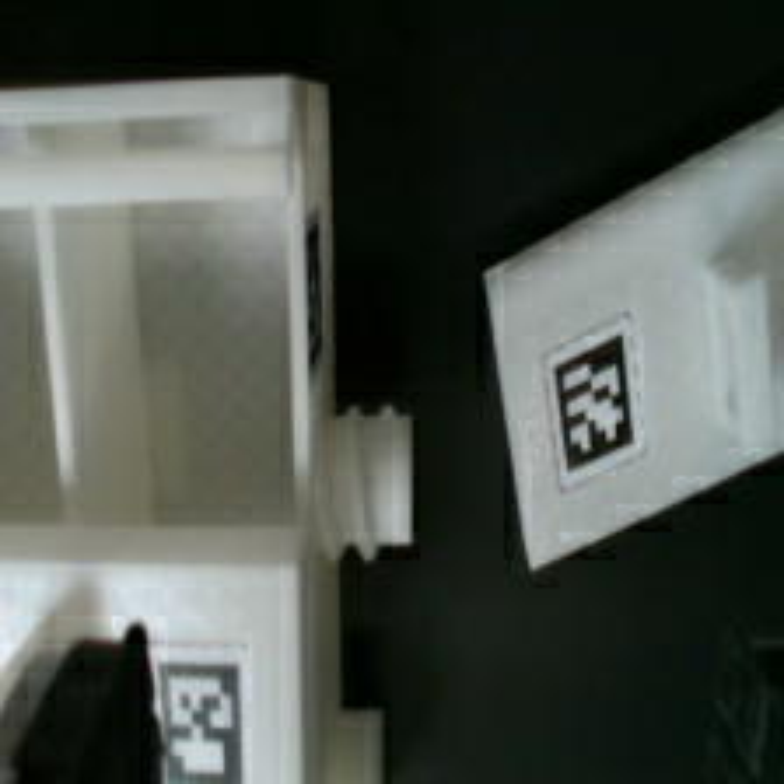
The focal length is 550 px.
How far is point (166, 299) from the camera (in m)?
0.17
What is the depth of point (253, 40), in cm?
16.3
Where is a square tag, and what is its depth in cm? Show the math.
Location: (593, 383)
Endpoints: (551, 404), (639, 400)
Size in pixels = sqrt((639 - 551)^2 + (404 - 400)^2) = 88 px
True size ≈ 2.6 cm
Distance = focal length * true size / size in pixels = 550 * 2.6 / 88 = 16.2 cm
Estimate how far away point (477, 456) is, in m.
0.18
